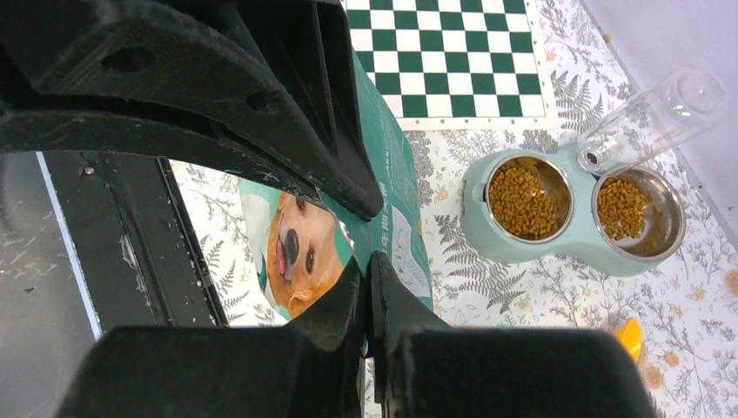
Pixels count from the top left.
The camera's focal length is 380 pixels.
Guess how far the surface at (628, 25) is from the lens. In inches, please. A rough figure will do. 24
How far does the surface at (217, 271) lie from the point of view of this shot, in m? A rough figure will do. 0.47
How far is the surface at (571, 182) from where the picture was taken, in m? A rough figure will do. 0.49
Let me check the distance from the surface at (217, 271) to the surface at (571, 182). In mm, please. 472
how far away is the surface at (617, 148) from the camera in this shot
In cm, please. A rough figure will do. 46
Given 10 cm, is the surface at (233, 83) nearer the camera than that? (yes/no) yes
